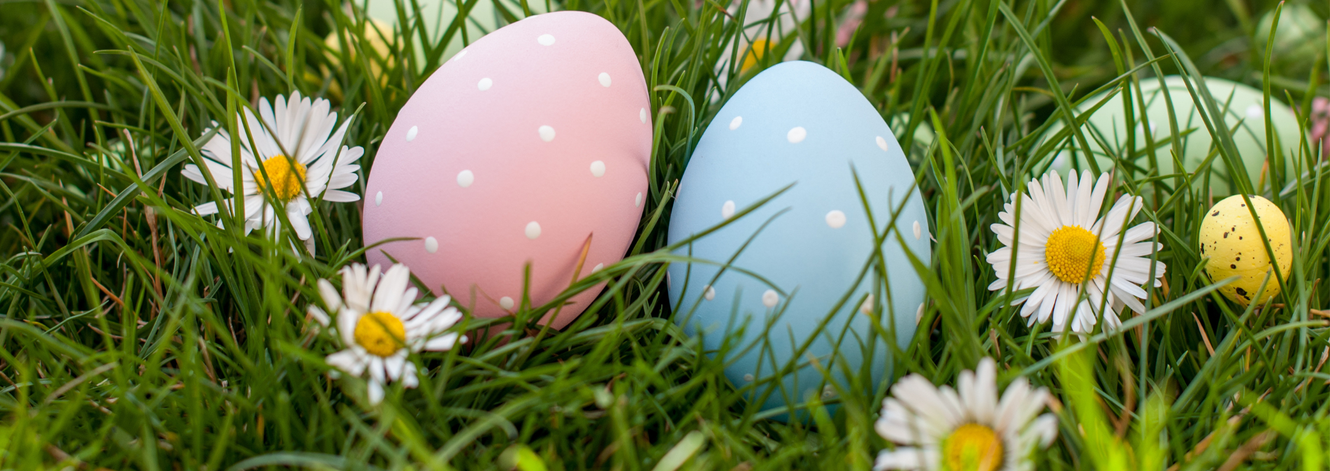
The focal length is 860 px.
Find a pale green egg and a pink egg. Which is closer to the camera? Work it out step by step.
Pale green egg: at (1191, 134), depth ≈ 19.0 cm
Pink egg: at (516, 166), depth ≈ 13.9 cm
Compare the depths: 13.9 < 19.0
Closer to the camera: pink egg
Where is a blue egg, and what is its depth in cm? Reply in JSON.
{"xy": [798, 237], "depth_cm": 13.8}
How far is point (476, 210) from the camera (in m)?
0.14
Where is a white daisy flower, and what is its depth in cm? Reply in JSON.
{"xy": [282, 162], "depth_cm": 15.5}
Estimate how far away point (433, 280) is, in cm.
14.5
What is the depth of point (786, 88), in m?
0.15
